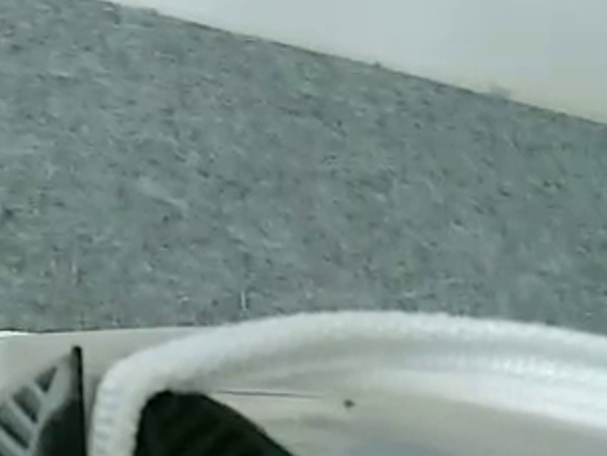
1. Say which is nearer to the lens: the spot at pixel (311,275) or the spot at pixel (416,164). Reply in plain English.
Should be the spot at pixel (311,275).
2. depth from camera for the spot at pixel (347,77)
Report lengths in centimetres. Roughly is fine. Reply in plain English.
The spot at pixel (347,77) sits about 54 cm away.
3. The spot at pixel (311,275) to the spot at pixel (470,39), how far (centimetres)? Roughly is fine. Reply in plain English.
Looks like 17 cm.
